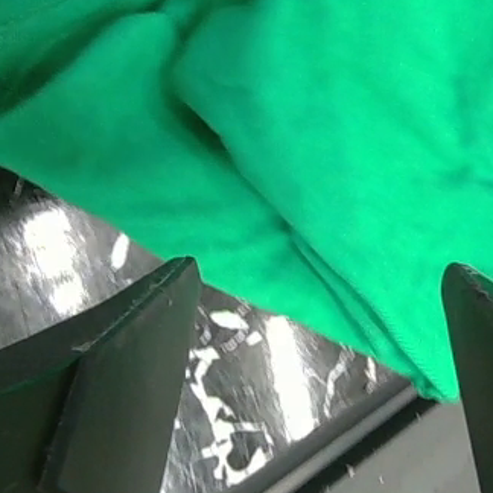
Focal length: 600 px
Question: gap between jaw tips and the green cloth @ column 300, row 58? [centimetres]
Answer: 6.8

